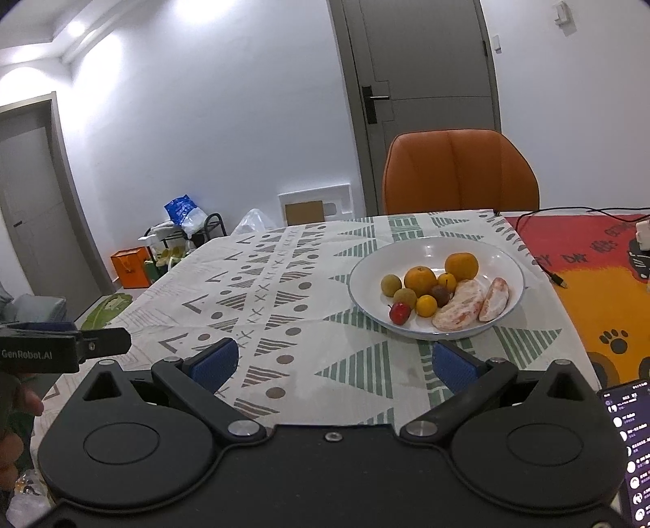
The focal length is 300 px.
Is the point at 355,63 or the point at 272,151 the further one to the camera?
the point at 272,151

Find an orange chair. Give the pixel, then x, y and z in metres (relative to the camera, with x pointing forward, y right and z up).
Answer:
(459, 175), at (0.820, 0.375, 0.278)

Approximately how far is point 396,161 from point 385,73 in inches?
41.76

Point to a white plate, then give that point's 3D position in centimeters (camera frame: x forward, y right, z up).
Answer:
(504, 260), at (33.7, 21.3, 1.0)

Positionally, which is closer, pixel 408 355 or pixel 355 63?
pixel 408 355

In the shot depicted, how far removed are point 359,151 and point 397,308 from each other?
1572 millimetres

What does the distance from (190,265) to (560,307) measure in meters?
0.66

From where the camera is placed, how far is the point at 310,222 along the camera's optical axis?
6.213 ft

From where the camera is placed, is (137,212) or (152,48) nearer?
(152,48)

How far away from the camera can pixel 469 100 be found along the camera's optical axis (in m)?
1.44

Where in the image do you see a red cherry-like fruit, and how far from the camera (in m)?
(400, 313), 0.311 m

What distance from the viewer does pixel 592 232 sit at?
427 mm

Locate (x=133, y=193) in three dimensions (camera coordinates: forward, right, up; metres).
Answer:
(2.035, -1.638, 0.615)

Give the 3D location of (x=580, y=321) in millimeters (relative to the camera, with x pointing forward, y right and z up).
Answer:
(262, 286, -61)

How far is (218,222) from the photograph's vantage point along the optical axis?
1988 millimetres

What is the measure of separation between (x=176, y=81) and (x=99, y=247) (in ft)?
5.50

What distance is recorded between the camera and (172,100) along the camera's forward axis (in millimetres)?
1658

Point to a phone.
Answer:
(630, 447)

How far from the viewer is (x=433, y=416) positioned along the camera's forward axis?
2.38 inches

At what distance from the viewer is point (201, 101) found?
5.418 feet

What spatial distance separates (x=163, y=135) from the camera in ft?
5.86
